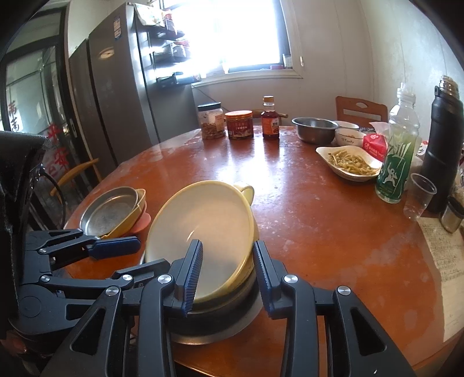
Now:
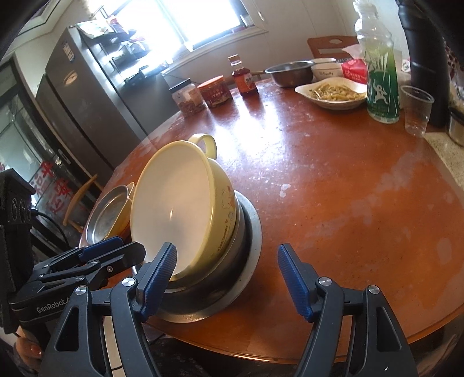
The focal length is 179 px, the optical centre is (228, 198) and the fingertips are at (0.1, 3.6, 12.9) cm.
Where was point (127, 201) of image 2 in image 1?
[136, 208]
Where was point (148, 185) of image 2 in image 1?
[175, 207]
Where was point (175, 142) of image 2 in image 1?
[220, 182]
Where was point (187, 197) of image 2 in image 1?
[209, 230]
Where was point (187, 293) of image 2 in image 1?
[197, 318]
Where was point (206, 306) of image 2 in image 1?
[207, 333]
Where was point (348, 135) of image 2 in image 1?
[352, 207]
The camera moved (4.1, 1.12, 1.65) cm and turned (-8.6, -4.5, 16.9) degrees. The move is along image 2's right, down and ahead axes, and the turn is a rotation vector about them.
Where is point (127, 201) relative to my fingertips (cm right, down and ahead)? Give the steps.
Match in image 1: (136, 208)
Lens distortion: too large to triangulate
Depth ~ 24.9 cm
Right of the camera ~ -16.0 cm
Down from the camera ~ 0.6 cm
Offset = (right, down, depth) - fingertips = (-16.0, 0.6, 24.9) - (0.1, 3.6, 12.9) = (-16.1, -3.0, 12.0) cm
Between the fingers? no
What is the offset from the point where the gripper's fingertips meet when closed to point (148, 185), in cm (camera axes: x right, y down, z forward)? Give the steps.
Match in image 1: (175, 207)
Lens distortion: too large to triangulate
Depth ~ 16.7 cm
Right of the camera ~ -8.1 cm
Down from the camera ~ -1.3 cm
Offset = (right, down, depth) - fingertips = (-8.1, -1.3, 16.7) - (0.1, 3.6, 12.9) = (-8.2, -4.9, 3.8) cm
Between the fingers? no
